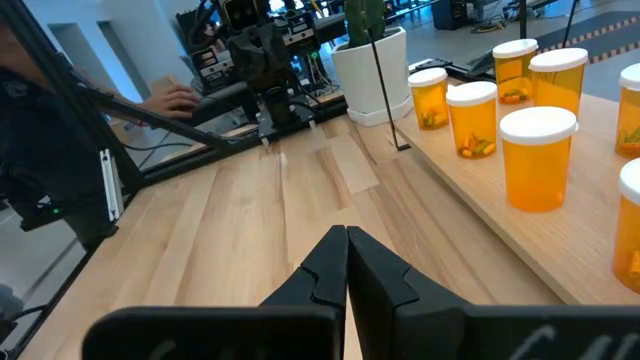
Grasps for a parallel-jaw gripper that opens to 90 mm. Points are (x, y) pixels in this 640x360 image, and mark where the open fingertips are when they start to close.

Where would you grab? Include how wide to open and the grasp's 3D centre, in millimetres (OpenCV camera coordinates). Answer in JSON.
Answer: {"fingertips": [[485, 159], [594, 155]], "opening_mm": 67, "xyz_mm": [163, -18, 241]}

